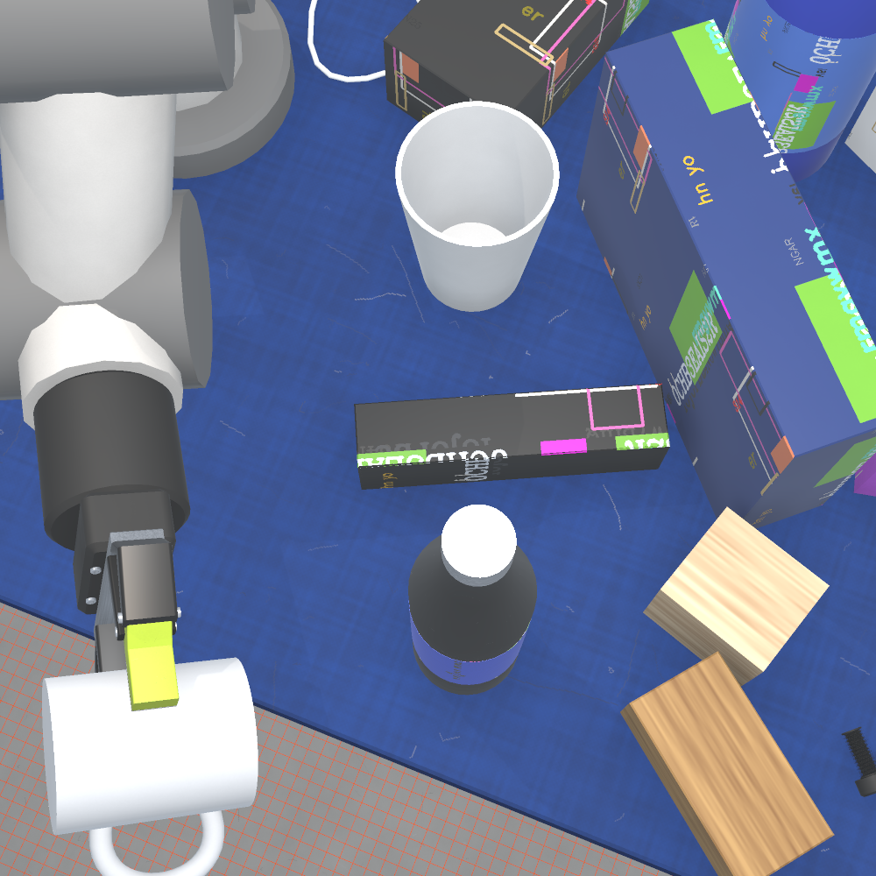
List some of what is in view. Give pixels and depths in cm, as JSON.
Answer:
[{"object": "cup", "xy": [476, 199], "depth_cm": 81.6}, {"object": "bottle", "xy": [470, 602], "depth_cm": 58.0}]

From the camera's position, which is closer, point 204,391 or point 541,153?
point 541,153

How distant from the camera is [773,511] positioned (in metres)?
0.746

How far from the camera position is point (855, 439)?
641 millimetres

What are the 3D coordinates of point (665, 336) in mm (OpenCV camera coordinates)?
(128, -57, 763)

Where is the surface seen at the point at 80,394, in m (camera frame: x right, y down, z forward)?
(-0.175, -0.021, 0.662)

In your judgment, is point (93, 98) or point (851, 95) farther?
point (851, 95)

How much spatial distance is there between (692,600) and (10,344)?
374 millimetres

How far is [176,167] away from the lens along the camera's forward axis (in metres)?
0.835

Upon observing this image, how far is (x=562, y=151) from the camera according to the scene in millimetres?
858

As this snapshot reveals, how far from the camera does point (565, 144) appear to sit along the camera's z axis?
2.822 ft

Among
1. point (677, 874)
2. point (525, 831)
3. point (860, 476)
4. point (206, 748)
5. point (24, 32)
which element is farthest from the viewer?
point (525, 831)

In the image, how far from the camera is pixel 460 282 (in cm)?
77.1

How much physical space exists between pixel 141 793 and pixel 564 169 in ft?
1.544

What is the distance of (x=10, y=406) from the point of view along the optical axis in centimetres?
80.3

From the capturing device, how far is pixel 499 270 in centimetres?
75.5

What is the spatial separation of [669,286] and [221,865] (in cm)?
90.3

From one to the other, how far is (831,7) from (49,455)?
0.448 m
